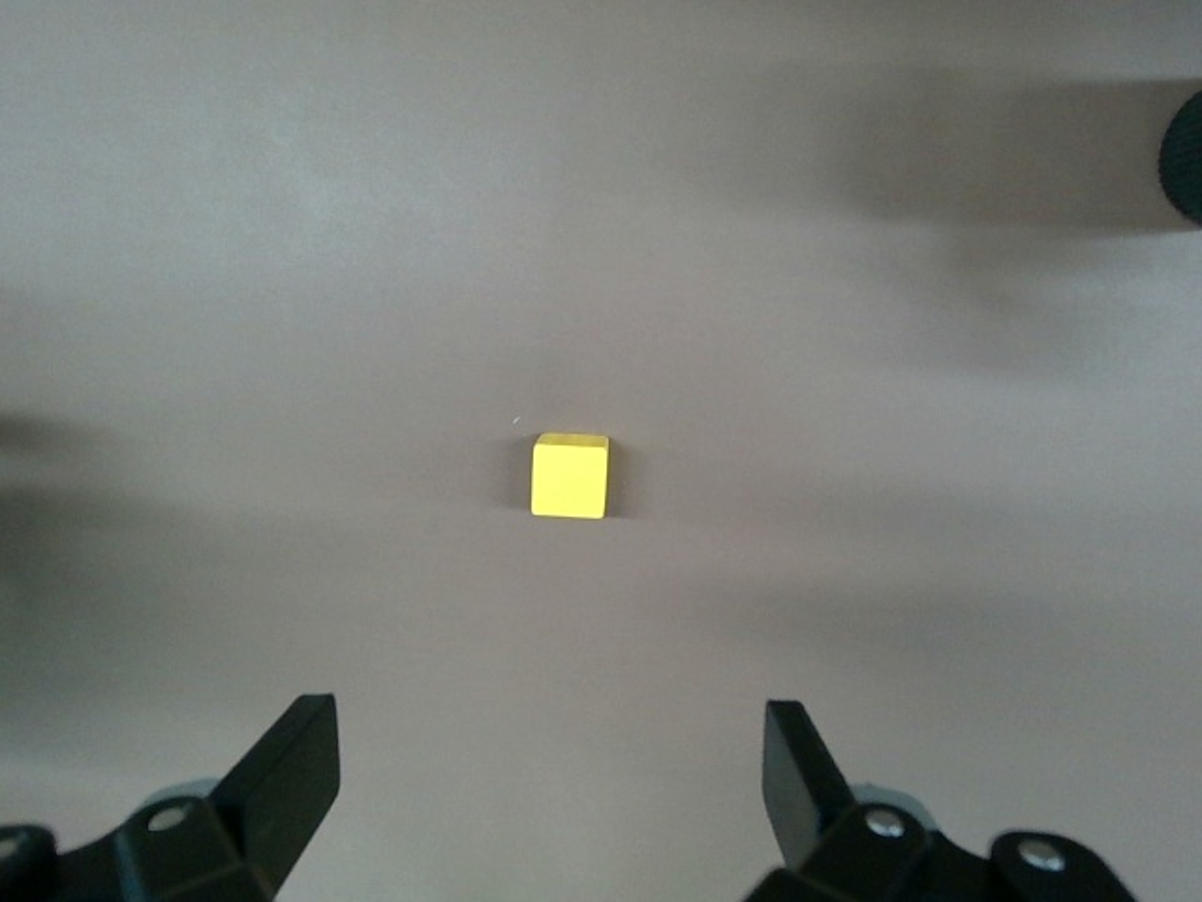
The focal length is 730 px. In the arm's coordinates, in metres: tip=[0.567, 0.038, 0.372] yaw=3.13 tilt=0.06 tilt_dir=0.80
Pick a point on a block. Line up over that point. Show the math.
Block: pixel (568, 476)
Where the gripper would land: (605, 465)
Error right in the image: about -0.025 m
Error up in the image: about -0.007 m
Image right, in the arm's axes = (cos(yaw), sin(yaw)) = (cos(3.13), sin(3.13)) = (-1.000, 0.012)
Image up, in the arm's axes = (-sin(yaw), cos(yaw)) = (-0.012, -1.000)
Move = error right * image right + error up * image up = -0.025 * (-1.000, 0.012) + (-0.007) * (-0.012, -1.000) = (0.025, 0.007) m
Goal = tip + move = (0.567, 0.038) + (0.025, 0.007) = (0.592, 0.045) m
Distance to move = sqrt(0.025^2 + 0.007^2) = 0.026 m
Lined up before moving (within 0.02 m)? 0.026 >= 0.02, so no
